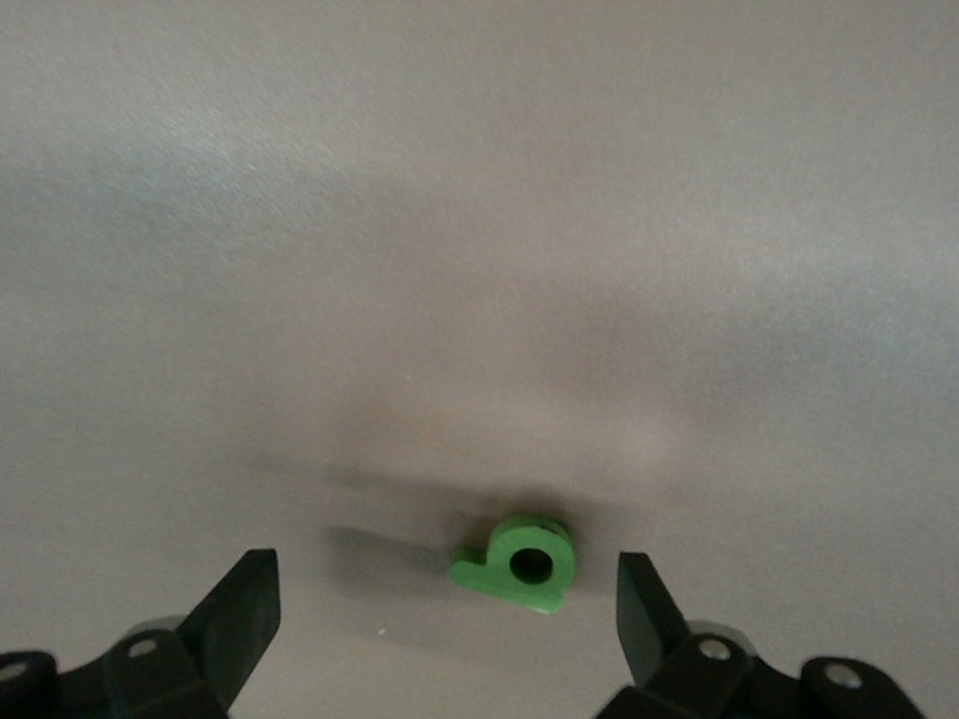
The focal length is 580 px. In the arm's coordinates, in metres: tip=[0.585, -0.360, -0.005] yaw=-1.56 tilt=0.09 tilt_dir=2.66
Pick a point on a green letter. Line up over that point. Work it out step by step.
Green letter: at (519, 566)
Spot straight below the gripper: (448, 583)
Error right in the image ≈ 0.020 m
Error up in the image ≈ 0.007 m
Image right, in the arm's axes = (cos(yaw), sin(yaw)) = (cos(-1.56), sin(-1.56)) = (0.011, -1.000)
Image up, in the arm's axes = (-sin(yaw), cos(yaw)) = (1.000, 0.011)
Move = error right × image right + error up × image up = 0.020 × (0.011, -1.000) + 0.007 × (1.000, 0.011) = (0.007, -0.020) m
Target = tip + move = (0.585, -0.360) + (0.007, -0.020) = (0.592, -0.380) m
Distance to move = √(0.007² + (-0.020)²) = 0.021 m
Already lined up (within 0.02 m)? 0.021 ≥ 0.02, so no
